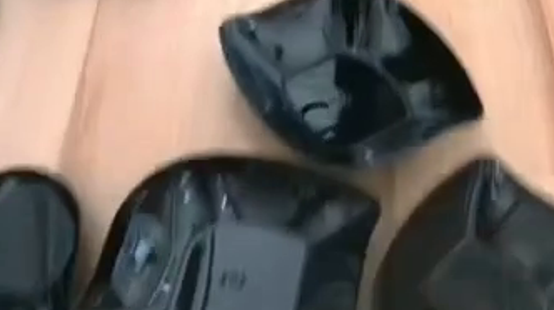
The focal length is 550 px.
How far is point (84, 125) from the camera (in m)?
0.23
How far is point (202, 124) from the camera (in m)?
0.23
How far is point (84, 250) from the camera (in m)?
0.21
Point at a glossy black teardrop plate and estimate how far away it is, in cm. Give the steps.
Pixel: (347, 72)
Opposite edges: (259, 114), (432, 30)
Apparent span = sqrt((432 - 259)^2 + (114 - 30)^2) = 192 px
Real span ≈ 8.1 cm
Depth = focal length * real span / apparent span = 550 * 8.1 / 192 = 23.2 cm
